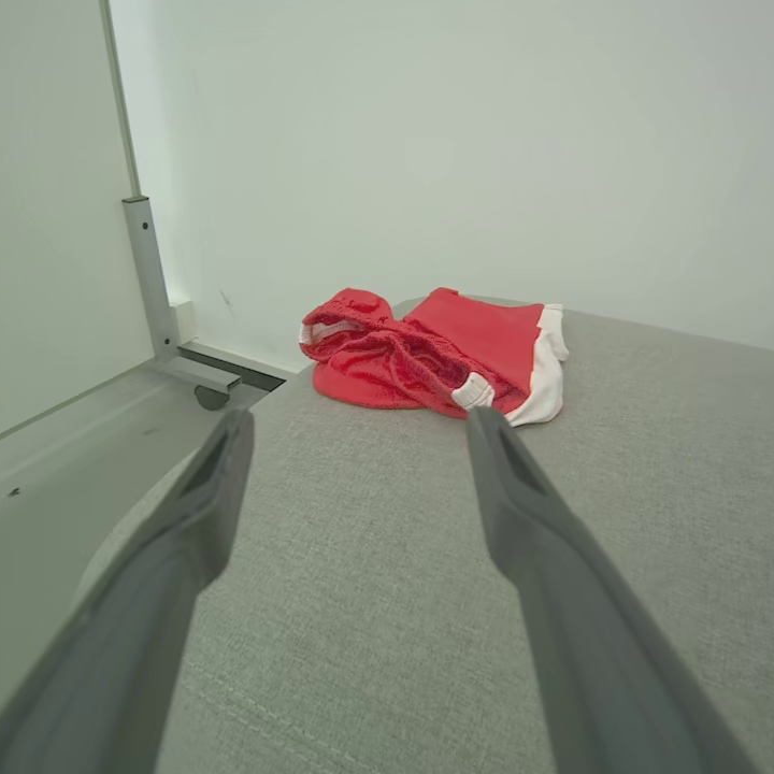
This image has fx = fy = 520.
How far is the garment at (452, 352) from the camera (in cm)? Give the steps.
True span ≈ 20.4 cm
Edges: (301, 334), (562, 366)
Apparent span = √((562 - 301)² + (366 - 334)²) = 263 px
Distance = focal length · true span / apparent span = 520 · 20.4 / 263 = 40.3 cm
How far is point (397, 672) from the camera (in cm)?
22.3
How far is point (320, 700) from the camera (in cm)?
21.9
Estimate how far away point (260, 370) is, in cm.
100.7
